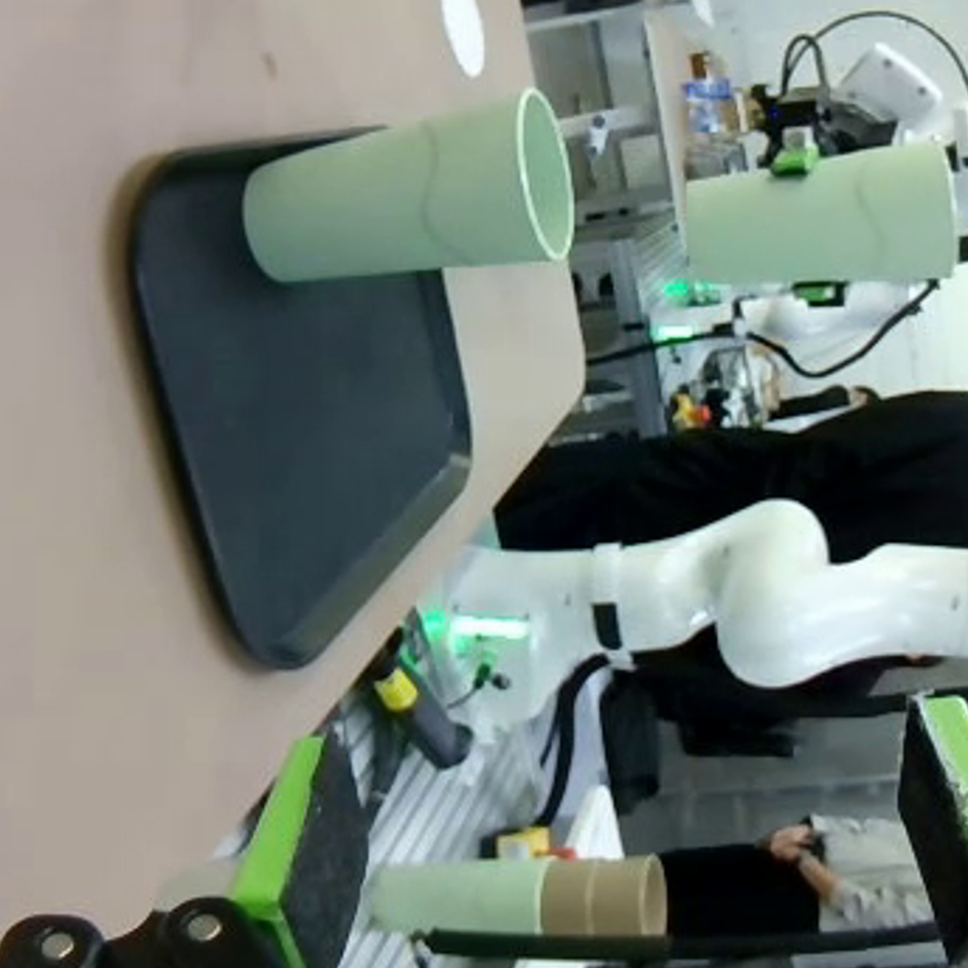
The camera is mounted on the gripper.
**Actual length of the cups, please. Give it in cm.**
17.3

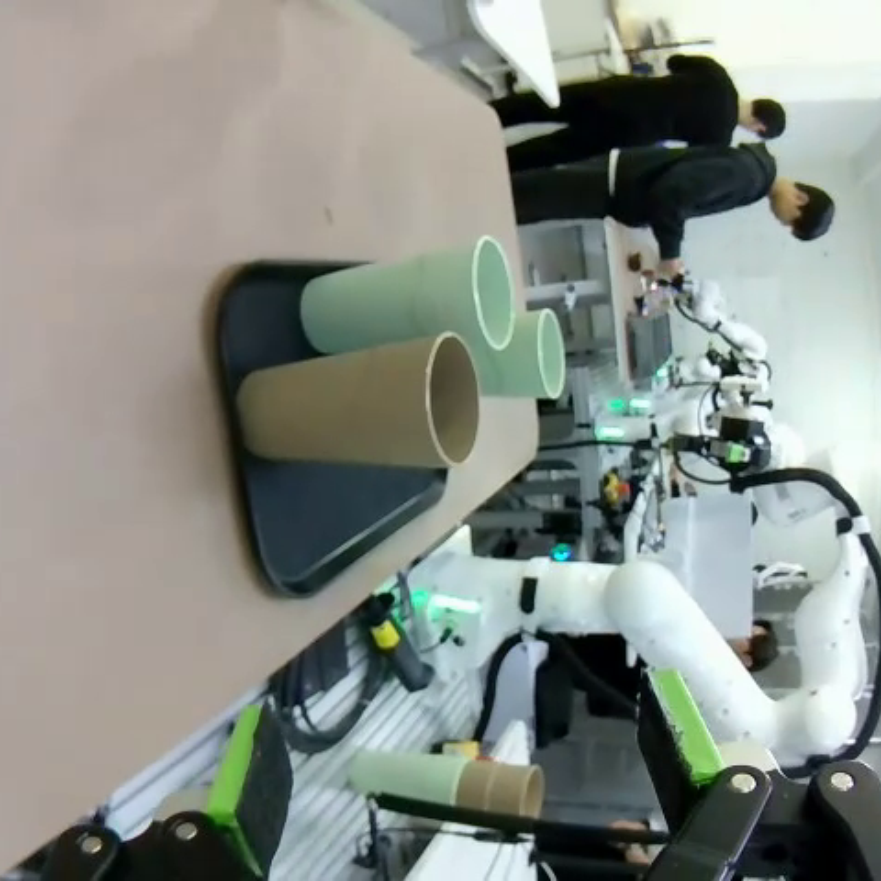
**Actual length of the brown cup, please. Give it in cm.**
16.6

